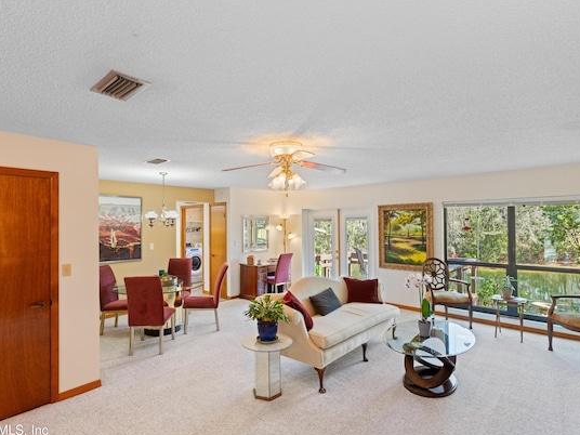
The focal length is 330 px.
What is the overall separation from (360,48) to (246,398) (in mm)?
2919

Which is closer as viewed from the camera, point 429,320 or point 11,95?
point 11,95

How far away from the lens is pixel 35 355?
2774 mm

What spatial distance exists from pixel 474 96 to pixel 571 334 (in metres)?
4.23

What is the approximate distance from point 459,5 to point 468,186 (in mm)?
4748

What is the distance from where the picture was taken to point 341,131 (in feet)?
9.35

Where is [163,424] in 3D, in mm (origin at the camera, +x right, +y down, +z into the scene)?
(-1012, 1658, 2570)

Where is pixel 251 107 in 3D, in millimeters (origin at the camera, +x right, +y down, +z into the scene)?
(-268, -755, 2256)

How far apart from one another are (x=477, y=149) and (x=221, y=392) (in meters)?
3.62

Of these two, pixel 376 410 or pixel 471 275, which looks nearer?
pixel 376 410

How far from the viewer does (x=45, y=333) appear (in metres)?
2.84

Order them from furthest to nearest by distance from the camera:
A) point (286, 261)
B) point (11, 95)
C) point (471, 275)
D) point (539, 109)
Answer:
point (286, 261) > point (471, 275) > point (539, 109) > point (11, 95)

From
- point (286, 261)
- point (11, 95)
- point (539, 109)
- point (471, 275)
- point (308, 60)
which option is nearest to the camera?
point (308, 60)

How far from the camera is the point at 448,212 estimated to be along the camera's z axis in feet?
18.9

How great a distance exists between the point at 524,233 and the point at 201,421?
16.8 feet

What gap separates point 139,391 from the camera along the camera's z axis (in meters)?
3.09

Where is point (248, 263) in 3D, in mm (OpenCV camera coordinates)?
(-891, 971, 6895)

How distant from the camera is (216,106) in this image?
223cm

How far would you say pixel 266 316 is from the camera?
2.94 m

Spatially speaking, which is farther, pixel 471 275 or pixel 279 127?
pixel 471 275

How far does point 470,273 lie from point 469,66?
15.2ft

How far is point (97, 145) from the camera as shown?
3.16 meters

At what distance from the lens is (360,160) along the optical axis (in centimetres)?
410
